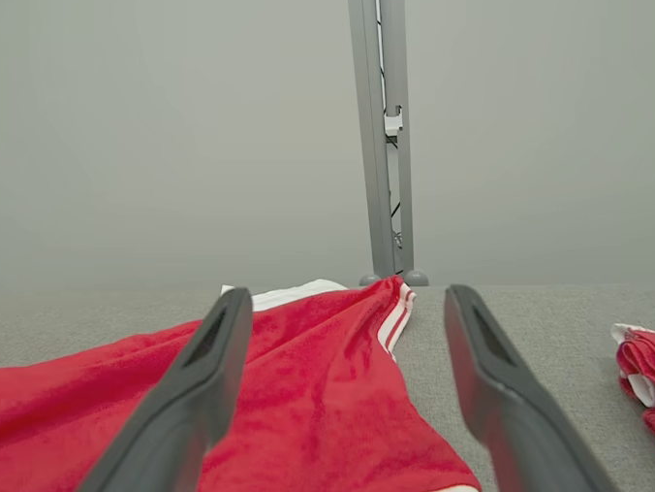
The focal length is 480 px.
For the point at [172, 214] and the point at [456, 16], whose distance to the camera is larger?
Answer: The point at [172, 214] sits farther back.
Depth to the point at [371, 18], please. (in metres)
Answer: It's 0.632 meters away.
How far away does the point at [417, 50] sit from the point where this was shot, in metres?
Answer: Roughly 0.637 meters from the viewpoint.
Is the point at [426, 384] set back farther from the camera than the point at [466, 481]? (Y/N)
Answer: Y
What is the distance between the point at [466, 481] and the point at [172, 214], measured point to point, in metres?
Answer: Roughly 0.669 meters.
